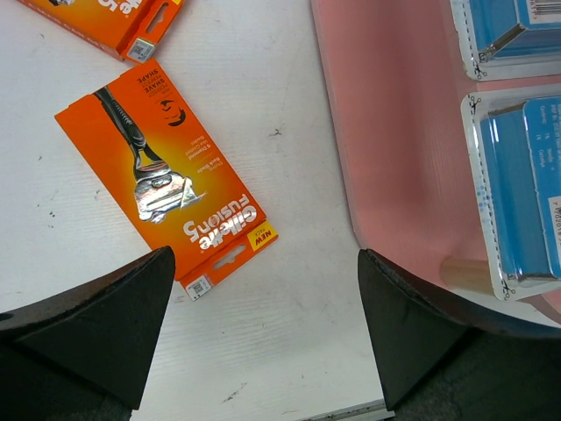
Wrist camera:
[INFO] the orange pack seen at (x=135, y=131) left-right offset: Left: 122 millimeters.
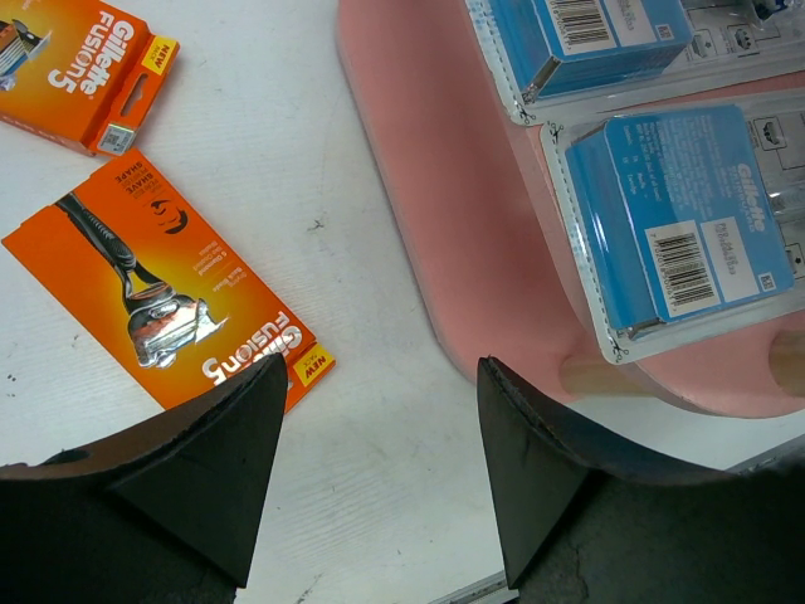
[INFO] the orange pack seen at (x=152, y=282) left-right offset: Left: 155 millimeters.
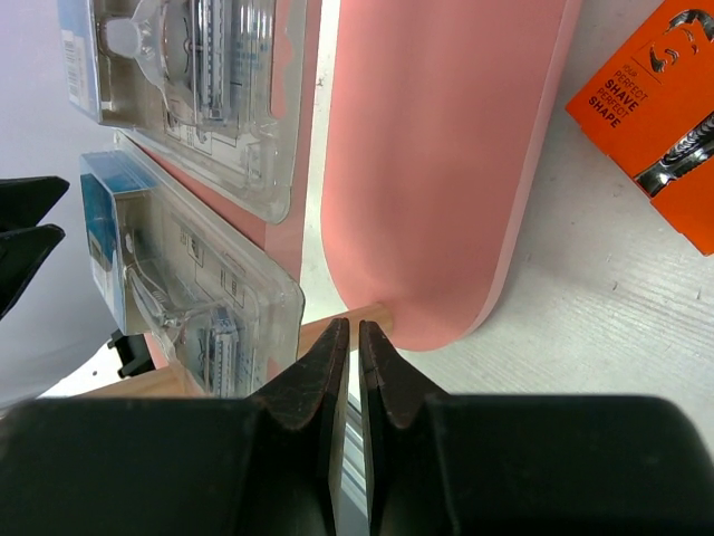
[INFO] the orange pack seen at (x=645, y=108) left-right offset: Right: 137 millimeters.
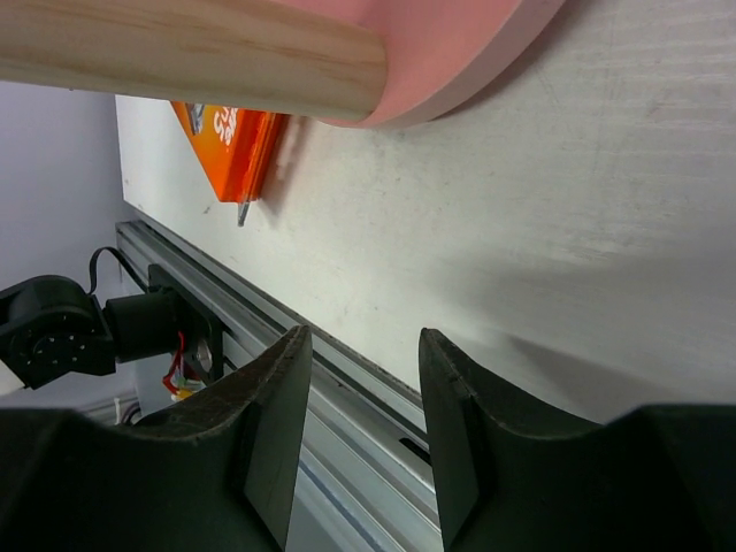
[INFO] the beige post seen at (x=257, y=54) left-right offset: Left: 25 millimeters.
